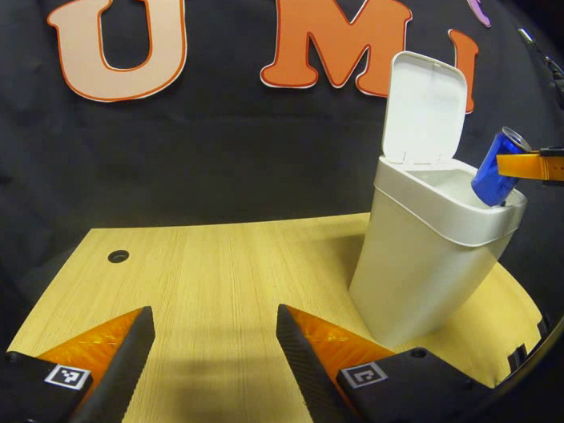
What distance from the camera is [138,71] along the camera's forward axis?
0.321 metres

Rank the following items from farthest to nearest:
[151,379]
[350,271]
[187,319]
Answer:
[350,271]
[187,319]
[151,379]

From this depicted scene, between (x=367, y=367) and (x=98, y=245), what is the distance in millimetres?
587

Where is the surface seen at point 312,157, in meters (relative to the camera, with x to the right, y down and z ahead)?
(0.069, -0.131, 0.547)

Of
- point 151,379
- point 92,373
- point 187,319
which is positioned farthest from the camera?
point 187,319

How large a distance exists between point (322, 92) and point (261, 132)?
16.1 centimetres

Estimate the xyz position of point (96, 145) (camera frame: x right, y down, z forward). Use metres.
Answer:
(-0.348, -0.147, 0.381)

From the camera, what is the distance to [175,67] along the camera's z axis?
34.5 cm

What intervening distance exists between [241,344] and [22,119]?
0.610 meters

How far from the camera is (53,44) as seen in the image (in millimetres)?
222

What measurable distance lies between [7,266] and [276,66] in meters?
0.779

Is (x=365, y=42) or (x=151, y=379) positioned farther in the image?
(x=365, y=42)

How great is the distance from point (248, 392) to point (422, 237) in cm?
30.3

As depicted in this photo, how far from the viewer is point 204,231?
574mm

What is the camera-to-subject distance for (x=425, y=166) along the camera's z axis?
39.3 cm

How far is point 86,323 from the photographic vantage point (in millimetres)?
291

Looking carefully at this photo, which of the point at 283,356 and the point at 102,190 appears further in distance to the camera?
the point at 102,190

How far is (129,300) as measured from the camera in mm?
361

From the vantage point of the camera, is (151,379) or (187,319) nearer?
(151,379)

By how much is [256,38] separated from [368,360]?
0.511 metres

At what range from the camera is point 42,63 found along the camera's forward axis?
0.762 ft

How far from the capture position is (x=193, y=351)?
30.6 centimetres

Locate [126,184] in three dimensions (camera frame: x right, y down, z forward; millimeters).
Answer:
(-316, -63, 454)
